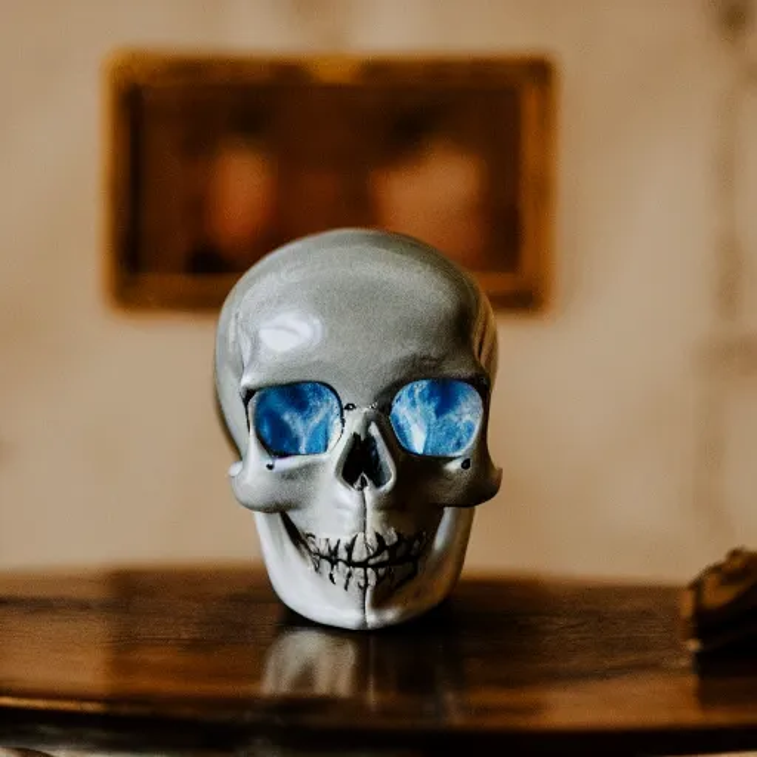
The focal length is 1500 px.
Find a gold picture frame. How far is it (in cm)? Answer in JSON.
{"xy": [324, 167], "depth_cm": 128.1}
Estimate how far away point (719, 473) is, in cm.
126.3
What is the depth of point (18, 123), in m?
1.283
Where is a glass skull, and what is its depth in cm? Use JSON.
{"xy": [358, 422], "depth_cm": 73.3}
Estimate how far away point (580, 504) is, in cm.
126.6
